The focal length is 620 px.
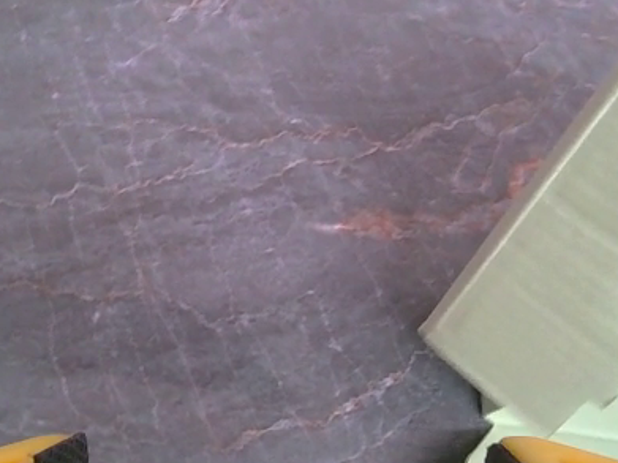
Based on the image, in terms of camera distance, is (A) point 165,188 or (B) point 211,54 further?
(B) point 211,54

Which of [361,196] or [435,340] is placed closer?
[435,340]

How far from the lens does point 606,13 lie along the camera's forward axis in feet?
1.17

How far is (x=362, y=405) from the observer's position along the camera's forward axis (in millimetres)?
172

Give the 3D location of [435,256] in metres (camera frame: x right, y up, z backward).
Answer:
(0.042, -0.008, -0.210)

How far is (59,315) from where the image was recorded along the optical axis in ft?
0.47

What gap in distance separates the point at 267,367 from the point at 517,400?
0.210 ft

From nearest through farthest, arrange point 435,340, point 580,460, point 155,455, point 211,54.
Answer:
point 580,460, point 155,455, point 435,340, point 211,54

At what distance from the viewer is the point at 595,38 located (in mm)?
337

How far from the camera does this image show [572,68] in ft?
1.02

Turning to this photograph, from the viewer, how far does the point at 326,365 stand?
17.2 centimetres

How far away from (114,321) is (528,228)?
101 millimetres

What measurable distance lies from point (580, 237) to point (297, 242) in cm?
7.7

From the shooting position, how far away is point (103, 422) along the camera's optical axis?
0.14 m

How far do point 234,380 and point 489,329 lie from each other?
6.5 centimetres

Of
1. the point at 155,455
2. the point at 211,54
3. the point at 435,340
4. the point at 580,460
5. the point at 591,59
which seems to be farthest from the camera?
the point at 591,59

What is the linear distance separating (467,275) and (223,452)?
0.243 ft

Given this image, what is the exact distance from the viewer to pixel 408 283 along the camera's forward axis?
19.9cm

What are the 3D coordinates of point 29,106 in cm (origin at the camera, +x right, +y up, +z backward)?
(-7.4, 3.3, -16.0)

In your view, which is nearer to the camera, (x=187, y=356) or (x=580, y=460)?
(x=580, y=460)

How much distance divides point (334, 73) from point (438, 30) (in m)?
0.07

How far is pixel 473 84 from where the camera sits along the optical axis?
26.3cm

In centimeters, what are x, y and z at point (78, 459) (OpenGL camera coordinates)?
(-3.4, -3.3, -8.8)
